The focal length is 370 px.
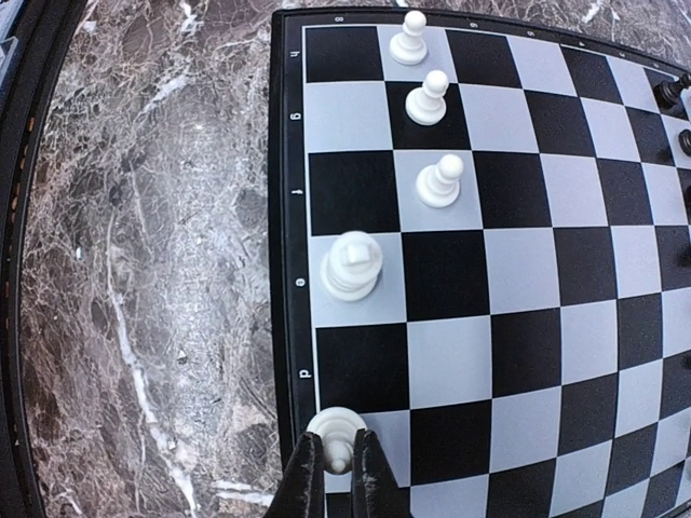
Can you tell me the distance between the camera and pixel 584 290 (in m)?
0.13

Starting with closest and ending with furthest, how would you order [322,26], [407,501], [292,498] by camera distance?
[292,498] → [407,501] → [322,26]

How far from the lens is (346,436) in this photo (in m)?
0.10

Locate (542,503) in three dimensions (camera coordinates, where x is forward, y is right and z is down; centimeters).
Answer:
(11.6, 8.8, 10.3)

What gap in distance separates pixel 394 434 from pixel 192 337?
87 millimetres

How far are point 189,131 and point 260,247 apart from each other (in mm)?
65

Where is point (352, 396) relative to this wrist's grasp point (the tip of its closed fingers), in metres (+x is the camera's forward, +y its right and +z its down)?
(0.029, 0.005, -0.005)

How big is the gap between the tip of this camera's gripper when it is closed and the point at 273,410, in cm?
5.1

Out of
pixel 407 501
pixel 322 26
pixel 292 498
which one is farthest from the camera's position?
pixel 322 26

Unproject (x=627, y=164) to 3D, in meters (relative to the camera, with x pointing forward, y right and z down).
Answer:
(0.134, 0.139, -0.045)

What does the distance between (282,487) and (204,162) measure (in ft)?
0.43

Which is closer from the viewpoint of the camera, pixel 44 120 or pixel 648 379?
pixel 648 379

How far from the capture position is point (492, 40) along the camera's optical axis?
141 millimetres

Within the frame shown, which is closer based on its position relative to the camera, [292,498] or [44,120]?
[292,498]

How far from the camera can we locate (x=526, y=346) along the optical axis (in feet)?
0.41

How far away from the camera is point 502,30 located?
5.59 inches

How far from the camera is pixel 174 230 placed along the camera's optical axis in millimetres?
146

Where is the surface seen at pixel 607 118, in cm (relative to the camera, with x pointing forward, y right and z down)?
(13.7, 13.1, -6.9)

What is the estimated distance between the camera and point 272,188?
13.2 cm

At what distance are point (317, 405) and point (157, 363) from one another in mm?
71

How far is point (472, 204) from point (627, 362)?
0.333ft

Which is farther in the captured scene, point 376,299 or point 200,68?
point 200,68

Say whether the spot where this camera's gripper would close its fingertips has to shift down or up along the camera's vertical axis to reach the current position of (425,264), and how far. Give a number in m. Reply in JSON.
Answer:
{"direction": "up", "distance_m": 0.050}

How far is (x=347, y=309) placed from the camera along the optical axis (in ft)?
0.41

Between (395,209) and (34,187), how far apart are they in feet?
0.60

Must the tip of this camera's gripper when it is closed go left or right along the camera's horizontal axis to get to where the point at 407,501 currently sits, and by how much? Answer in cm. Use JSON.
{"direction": "right", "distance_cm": 2.7}

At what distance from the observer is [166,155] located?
15.0 centimetres
